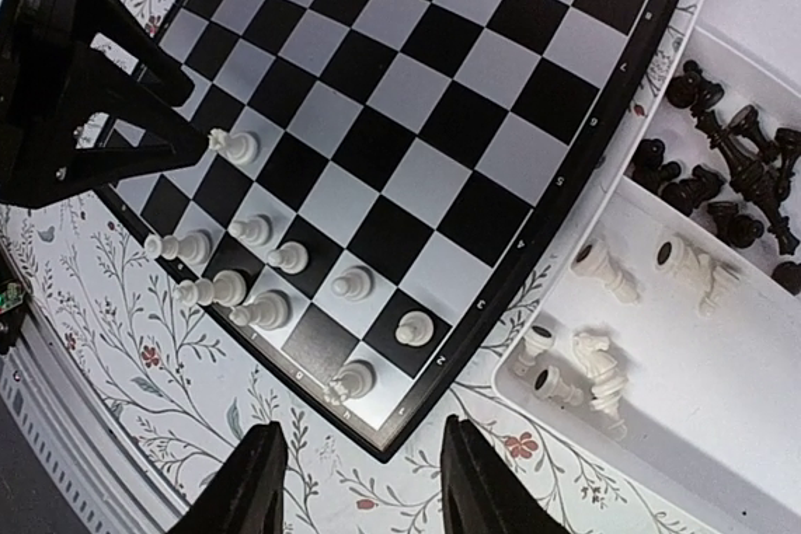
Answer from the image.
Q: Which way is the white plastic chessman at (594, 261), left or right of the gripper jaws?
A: right
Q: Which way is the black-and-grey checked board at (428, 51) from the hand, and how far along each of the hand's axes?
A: right by 36 mm / up by 57 mm / forward by 173 mm
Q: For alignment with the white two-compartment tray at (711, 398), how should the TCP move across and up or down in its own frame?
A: right by 169 mm / down by 71 mm
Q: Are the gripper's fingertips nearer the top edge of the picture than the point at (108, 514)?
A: yes
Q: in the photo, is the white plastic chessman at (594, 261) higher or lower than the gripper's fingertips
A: higher
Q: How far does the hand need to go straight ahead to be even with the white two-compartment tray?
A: about 50 mm
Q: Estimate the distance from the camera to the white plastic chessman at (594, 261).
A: about 189 mm
